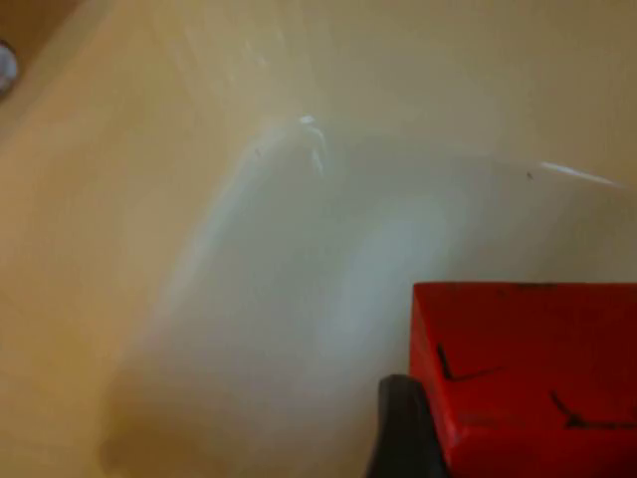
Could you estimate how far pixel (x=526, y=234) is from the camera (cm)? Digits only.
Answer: 28.4
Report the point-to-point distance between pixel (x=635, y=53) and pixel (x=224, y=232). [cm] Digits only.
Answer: 20.1
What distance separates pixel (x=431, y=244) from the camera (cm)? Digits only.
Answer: 29.7
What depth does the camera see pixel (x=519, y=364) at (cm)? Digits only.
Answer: 10.7
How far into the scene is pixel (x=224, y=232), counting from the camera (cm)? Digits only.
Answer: 31.9
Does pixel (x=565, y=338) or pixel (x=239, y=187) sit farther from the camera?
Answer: pixel (x=239, y=187)
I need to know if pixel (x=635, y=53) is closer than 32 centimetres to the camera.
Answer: Yes
